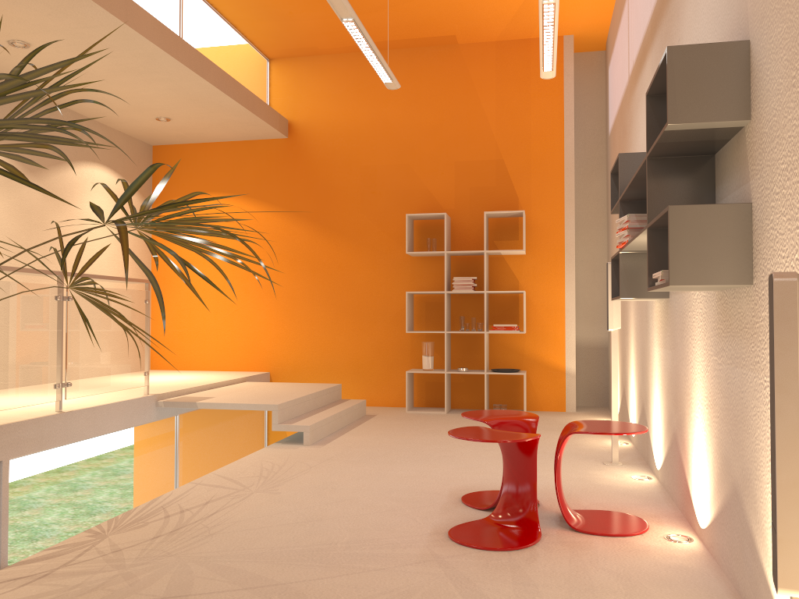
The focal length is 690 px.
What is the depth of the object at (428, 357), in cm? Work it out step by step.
Opposite edges: (428, 341), (427, 369)
Physical size: about 28.5 cm
Size in pixels = sqrt((428 - 427)^2 + (369 - 341)^2) = 28 px
Depth = focal length * physical size / size in pixels = 690 * 28.5 / 28 = 702.3 cm
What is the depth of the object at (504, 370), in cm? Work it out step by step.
Opposite edges: (491, 370), (520, 370)
Physical size: about 29.5 cm
Size in pixels = 520 - 491 = 29 px
Depth = focal length * physical size / size in pixels = 690 * 29.5 / 29 = 701.9 cm
